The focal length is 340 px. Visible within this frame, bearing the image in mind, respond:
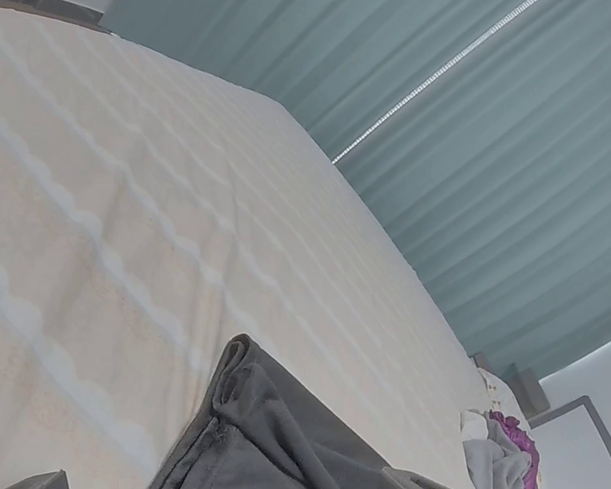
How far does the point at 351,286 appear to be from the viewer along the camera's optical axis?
569 millimetres

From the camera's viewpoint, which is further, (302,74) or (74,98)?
(302,74)

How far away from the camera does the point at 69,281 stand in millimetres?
157

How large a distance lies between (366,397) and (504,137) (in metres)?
1.67

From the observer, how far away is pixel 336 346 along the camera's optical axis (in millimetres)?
388

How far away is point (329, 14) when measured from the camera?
1.62m

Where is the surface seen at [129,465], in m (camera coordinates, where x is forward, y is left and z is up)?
(0.123, 0.081, -0.105)

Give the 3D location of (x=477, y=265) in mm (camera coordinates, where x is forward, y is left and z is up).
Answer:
(1766, -921, -85)

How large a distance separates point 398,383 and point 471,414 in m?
0.36

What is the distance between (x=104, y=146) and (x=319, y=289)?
304mm

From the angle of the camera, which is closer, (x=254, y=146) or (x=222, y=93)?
(x=254, y=146)

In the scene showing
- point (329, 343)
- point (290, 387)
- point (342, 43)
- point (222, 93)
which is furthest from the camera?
point (342, 43)

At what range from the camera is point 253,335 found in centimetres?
27.2

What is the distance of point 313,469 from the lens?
192 mm

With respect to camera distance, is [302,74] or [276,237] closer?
[276,237]

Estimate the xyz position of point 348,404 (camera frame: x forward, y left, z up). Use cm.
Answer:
(33.3, -5.1, -16.5)

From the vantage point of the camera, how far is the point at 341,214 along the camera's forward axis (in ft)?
2.82

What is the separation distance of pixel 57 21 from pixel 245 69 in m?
1.53

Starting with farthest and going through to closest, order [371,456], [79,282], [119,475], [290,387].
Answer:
1. [371,456]
2. [290,387]
3. [79,282]
4. [119,475]

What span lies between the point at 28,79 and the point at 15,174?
0.14 m

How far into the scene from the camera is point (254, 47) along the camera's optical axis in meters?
1.72

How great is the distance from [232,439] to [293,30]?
1935 mm

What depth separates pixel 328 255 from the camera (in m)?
0.57
